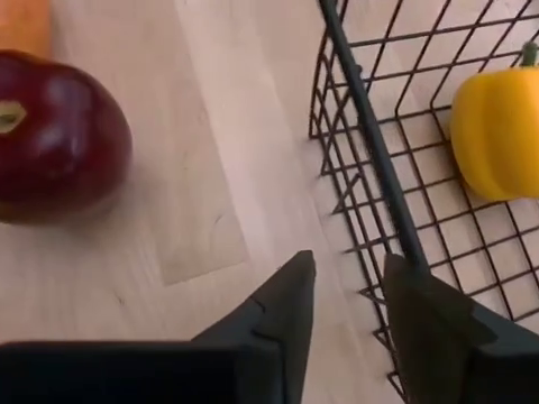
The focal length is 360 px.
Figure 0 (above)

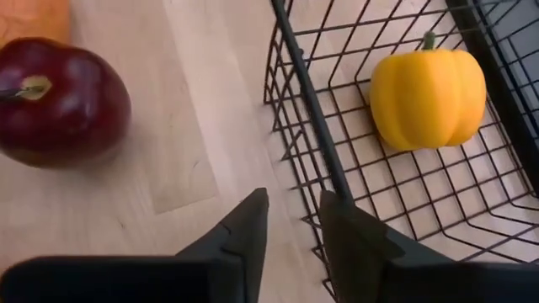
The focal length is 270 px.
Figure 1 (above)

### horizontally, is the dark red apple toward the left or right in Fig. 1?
left

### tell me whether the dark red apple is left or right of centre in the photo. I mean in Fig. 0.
left

